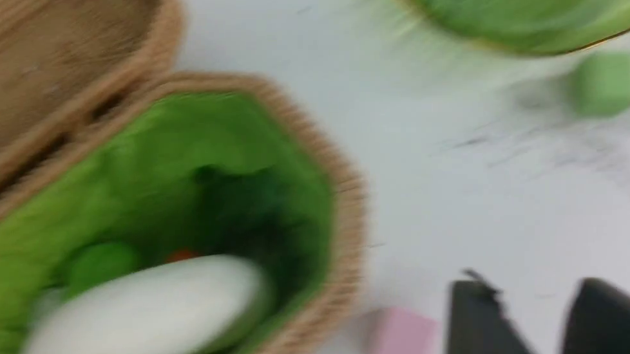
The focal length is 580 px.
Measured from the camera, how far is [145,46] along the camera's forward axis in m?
0.36

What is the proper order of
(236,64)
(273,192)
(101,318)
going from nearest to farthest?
(101,318) < (273,192) < (236,64)

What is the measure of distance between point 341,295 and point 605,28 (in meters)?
0.31

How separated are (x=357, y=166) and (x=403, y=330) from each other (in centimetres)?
12.3

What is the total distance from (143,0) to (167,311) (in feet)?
0.76

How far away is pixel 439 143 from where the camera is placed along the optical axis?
439 mm

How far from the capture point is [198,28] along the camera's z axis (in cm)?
46.5

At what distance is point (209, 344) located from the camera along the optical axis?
0.31 metres

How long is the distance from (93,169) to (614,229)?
0.35 metres

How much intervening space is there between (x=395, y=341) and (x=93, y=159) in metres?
0.21

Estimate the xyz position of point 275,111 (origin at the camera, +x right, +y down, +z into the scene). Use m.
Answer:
(-0.022, -0.036, 0.316)

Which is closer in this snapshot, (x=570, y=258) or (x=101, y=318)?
(x=101, y=318)

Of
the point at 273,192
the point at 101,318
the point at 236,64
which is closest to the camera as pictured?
the point at 101,318

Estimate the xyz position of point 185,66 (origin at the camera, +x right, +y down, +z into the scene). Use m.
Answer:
(-0.102, -0.087, 0.454)

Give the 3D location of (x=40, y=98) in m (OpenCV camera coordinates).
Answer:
(-0.197, -0.056, 0.416)

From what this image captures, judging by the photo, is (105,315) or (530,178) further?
(530,178)

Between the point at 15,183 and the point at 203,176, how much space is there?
0.11m

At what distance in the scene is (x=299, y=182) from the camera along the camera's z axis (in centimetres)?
32.9

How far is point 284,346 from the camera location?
0.889ft

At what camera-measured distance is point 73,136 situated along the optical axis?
1.123 feet

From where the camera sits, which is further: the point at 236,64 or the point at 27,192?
the point at 236,64

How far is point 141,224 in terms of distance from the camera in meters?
0.38

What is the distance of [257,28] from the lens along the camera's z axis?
466 millimetres
